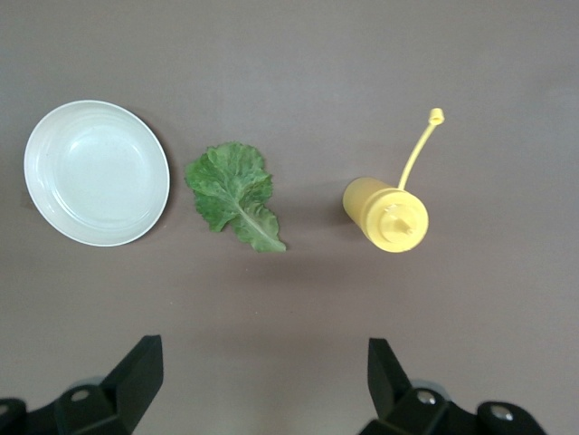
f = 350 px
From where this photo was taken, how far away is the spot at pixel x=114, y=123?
0.476 metres.
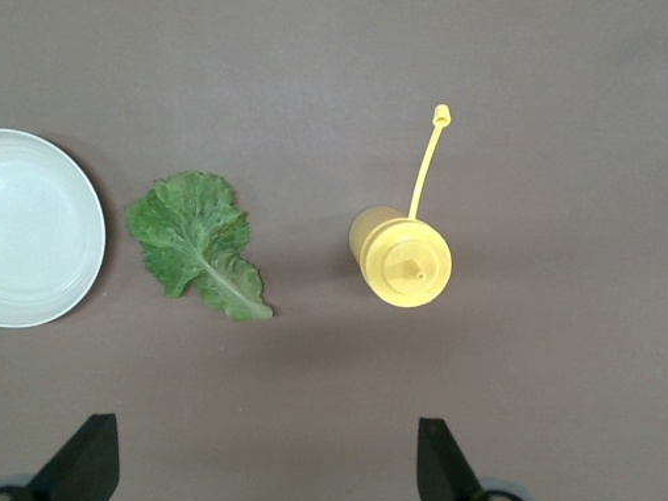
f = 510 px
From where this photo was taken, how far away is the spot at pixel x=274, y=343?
0.539 metres.
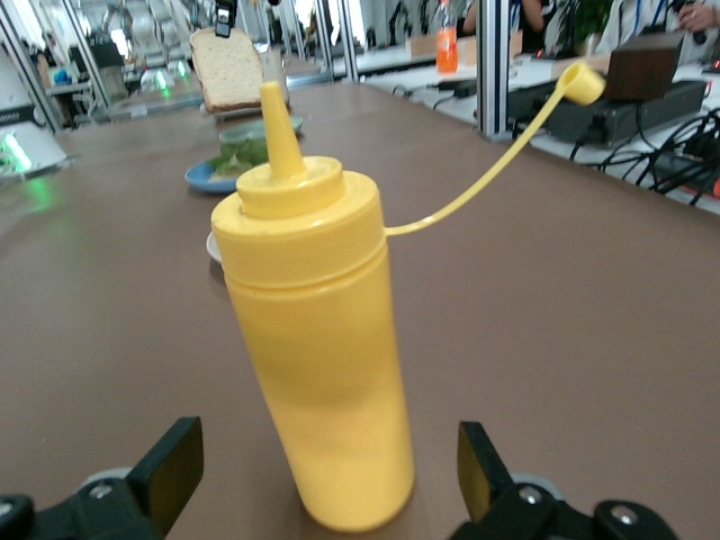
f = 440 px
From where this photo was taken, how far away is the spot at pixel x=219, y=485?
0.246 metres.
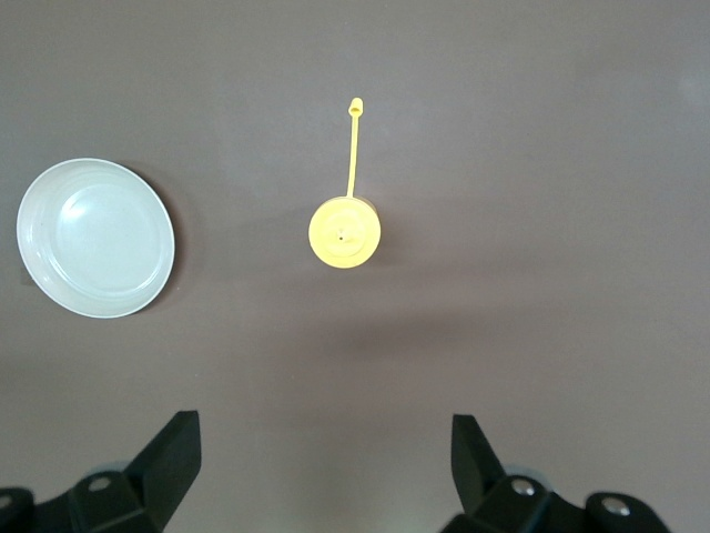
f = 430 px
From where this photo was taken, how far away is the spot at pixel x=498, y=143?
0.513 metres.
